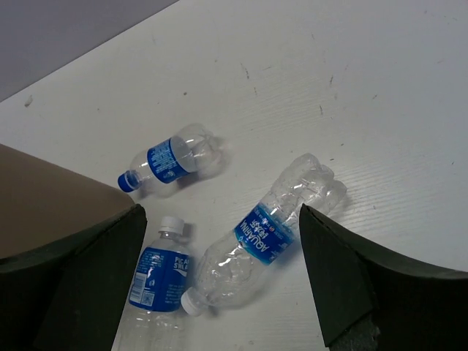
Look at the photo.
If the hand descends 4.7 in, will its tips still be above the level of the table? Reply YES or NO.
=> YES
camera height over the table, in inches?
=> 13.6
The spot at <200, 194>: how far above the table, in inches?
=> 0.0
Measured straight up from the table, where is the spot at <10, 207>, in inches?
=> 7.9
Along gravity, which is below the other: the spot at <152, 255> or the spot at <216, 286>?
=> spot at <216, 286>
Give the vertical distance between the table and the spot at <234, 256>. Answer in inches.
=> 1.9
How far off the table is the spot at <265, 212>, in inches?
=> 2.3
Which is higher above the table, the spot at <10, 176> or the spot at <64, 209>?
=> spot at <10, 176>
